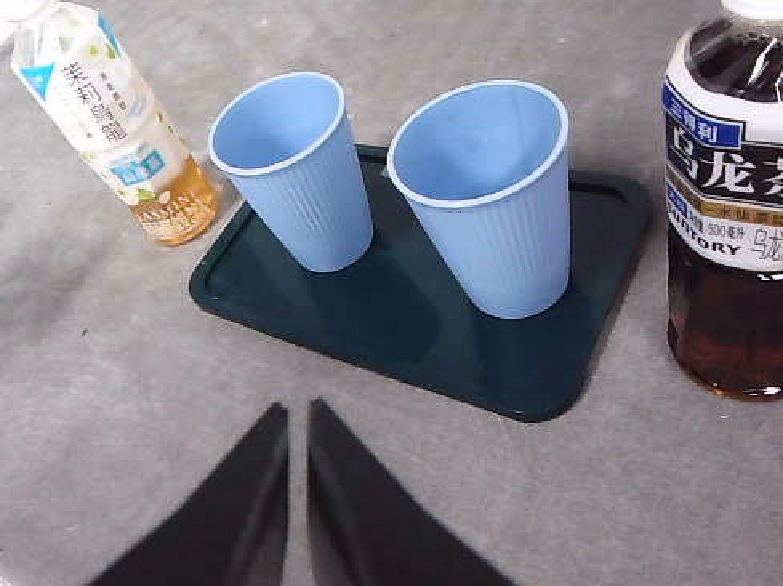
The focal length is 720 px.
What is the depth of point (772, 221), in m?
0.237
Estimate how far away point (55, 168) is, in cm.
68.1
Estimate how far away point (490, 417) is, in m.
0.365
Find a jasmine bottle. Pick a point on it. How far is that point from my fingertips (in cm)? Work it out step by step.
Where the fingertips would meet: pixel (300, 425), depth ~ 12.3 cm
Jasmine bottle: pixel (108, 111), depth ~ 45.5 cm
Forward = object depth - fingertip depth = 45.5 - 12.3 = 33.2 cm
Right of the fingertips ~ -11.8 cm
Down from the fingertips ~ -11.9 cm
Total distance = sqrt(forward**2 + right**2 + down**2) = sqrt(33.2**2 + (-11.8)**2 + (-11.9)**2) = 37.2 cm
